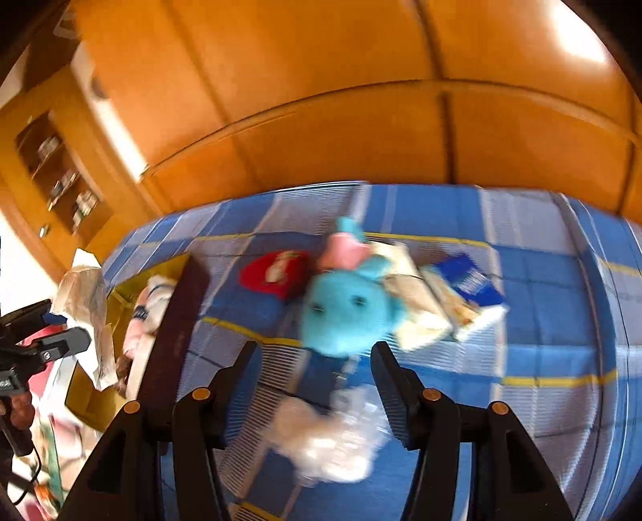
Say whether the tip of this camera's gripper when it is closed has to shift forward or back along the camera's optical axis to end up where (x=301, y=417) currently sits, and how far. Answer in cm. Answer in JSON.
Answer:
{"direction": "forward", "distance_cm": 2.3}

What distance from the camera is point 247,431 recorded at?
0.597 ft

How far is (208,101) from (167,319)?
40.8 centimetres

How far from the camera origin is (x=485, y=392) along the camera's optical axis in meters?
0.147

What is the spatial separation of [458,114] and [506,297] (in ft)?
0.842

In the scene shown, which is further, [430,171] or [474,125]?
[430,171]

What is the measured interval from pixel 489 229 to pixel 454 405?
263 millimetres

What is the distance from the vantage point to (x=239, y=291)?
30.3 centimetres

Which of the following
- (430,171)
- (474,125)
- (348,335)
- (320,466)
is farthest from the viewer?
(430,171)

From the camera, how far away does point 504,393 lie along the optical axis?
5.47 inches

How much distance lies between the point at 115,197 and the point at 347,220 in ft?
6.609

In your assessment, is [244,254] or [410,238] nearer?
[410,238]

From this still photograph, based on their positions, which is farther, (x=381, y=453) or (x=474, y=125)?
(x=474, y=125)

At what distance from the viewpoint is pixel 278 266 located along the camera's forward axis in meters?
0.270

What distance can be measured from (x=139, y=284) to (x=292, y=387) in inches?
14.44

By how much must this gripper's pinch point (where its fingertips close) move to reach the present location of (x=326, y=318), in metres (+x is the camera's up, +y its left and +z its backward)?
(0.008, -0.007, -0.049)

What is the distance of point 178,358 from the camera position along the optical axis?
0.808ft

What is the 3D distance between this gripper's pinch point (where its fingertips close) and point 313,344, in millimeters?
60

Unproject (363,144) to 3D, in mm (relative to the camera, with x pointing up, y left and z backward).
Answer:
(217, -77, -349)

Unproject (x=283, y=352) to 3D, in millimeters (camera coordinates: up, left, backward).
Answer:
(-69, 30, -225)

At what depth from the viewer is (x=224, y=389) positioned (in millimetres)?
78

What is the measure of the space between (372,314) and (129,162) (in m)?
2.061

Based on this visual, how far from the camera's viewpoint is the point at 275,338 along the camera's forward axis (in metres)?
0.243

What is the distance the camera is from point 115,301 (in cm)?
39.1

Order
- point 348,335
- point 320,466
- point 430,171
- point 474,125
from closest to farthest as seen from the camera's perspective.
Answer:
point 320,466 < point 348,335 < point 474,125 < point 430,171

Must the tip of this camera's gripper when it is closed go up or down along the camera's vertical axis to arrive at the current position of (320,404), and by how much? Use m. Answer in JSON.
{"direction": "down", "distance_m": 0.066}

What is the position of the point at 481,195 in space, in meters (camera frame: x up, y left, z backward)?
(0.115, -0.226, -0.266)
